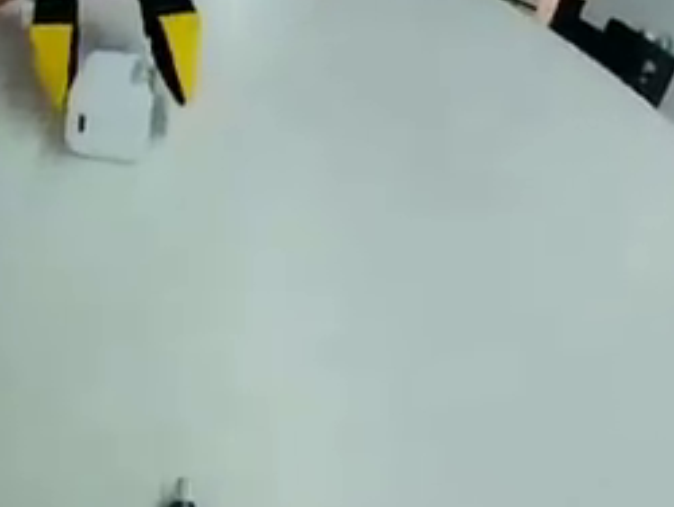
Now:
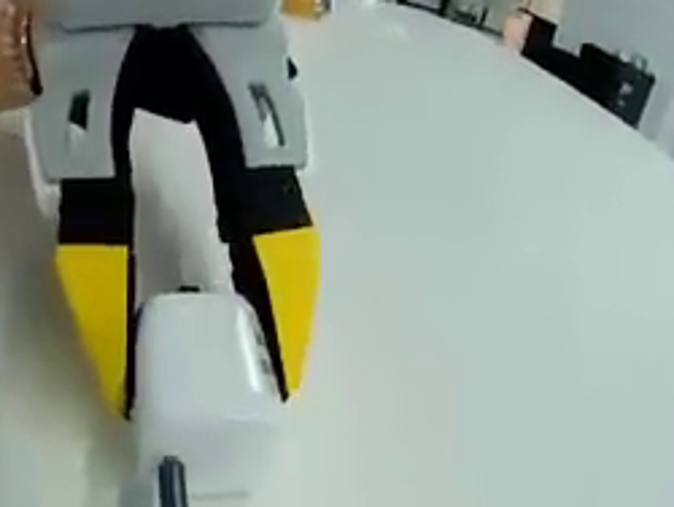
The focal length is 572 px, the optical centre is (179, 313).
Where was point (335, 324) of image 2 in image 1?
[257, 203]
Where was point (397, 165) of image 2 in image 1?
[364, 90]
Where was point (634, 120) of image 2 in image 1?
[656, 98]
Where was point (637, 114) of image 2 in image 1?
[659, 93]
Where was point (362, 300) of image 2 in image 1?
[290, 187]
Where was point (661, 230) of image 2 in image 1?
[649, 184]
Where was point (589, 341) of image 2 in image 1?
[533, 253]
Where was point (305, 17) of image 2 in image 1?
out of view
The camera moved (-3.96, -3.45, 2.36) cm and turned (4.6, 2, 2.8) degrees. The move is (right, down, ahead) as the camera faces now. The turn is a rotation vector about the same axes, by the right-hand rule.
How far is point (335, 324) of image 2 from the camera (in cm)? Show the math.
Match in image 1: (257, 203)
Lens distortion: small
With the camera's turn undone = (257, 203) rotated by (-4.6, -2, -2.8) degrees = (232, 247)
Parallax in x = 232 - 335 = -103 px
Pixels from centre = 232 - 179 = 53 px
Depth = (focal length * move right - pixels from centre * move ahead) / parallax = (572 * (-3.96) - 53 * 2.36) / (-103) = (-2265.12 - 125.08) / (-103) = -2390.2 / (-103) = 23.2 cm
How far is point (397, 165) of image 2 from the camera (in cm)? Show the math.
Match in image 1: (364, 90)
Lens distortion: too large to triangulate
Depth by eye ~ 37.8 cm
